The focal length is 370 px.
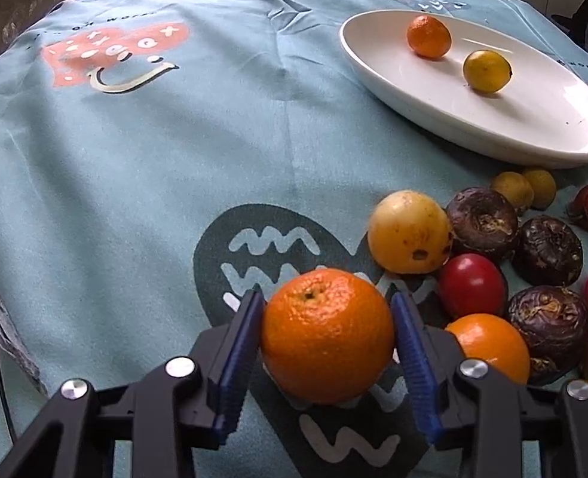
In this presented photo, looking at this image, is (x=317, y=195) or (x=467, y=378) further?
(x=317, y=195)

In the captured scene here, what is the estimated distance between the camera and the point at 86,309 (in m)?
0.138

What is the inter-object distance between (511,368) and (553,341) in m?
0.030

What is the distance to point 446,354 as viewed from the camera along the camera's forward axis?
81 millimetres

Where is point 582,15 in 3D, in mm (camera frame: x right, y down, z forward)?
(941, -717, 750)

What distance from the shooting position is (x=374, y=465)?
0.356ft

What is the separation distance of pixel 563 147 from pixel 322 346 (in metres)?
0.258

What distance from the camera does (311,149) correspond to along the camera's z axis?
8.31 inches

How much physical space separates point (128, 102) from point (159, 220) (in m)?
0.115

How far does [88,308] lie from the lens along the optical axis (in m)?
0.138

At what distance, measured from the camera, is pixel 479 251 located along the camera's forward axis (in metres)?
0.154

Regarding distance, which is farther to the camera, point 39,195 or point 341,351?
point 39,195

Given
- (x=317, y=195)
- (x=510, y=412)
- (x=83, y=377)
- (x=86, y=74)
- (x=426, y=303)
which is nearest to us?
(x=510, y=412)

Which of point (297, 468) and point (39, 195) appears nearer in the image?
point (297, 468)

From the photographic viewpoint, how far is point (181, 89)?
0.788 ft

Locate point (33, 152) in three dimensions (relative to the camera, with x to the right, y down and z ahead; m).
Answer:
(-0.172, -0.051, 0.190)

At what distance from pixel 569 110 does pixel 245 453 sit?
37.2 centimetres

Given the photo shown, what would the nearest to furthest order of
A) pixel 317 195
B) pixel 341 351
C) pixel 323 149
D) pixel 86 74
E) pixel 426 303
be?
pixel 341 351, pixel 426 303, pixel 317 195, pixel 323 149, pixel 86 74

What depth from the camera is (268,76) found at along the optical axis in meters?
0.261

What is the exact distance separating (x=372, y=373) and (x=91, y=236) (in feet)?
0.460

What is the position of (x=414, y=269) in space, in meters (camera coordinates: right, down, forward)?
(0.051, 0.013, 0.150)

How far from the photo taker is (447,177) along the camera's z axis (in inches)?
7.96

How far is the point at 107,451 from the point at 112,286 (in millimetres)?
91
